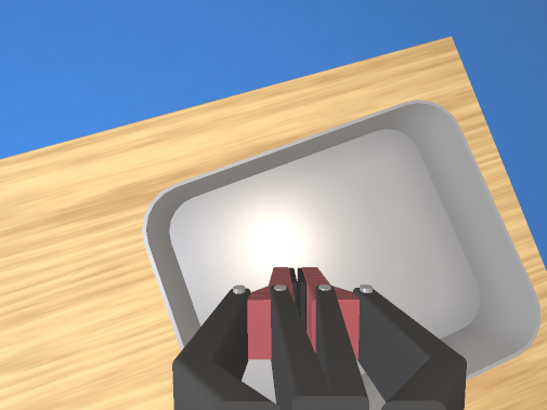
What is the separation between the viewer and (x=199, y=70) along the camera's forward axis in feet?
3.167

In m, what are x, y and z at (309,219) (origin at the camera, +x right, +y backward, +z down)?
(0.040, -0.317, 0.016)

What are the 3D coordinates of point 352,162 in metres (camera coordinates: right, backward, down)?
(0.091, -0.327, -0.049)

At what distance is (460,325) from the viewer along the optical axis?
314 millimetres

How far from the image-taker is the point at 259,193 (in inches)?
12.47

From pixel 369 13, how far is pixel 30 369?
50.52 inches

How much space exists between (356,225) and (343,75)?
0.595 feet

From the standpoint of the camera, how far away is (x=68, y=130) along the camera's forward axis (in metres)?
0.915

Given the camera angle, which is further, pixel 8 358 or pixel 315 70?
pixel 315 70

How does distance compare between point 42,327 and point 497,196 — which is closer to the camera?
point 42,327

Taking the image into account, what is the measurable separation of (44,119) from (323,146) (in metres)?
1.016

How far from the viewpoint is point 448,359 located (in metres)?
0.063

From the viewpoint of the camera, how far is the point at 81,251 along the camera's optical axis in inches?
11.85

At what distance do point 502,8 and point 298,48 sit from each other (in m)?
0.798

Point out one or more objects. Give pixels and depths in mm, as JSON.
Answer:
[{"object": "bin", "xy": [357, 227], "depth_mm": 319}]

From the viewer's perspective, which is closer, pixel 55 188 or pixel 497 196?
pixel 55 188

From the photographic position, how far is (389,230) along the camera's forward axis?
0.321 m

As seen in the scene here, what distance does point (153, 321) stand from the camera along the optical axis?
298mm
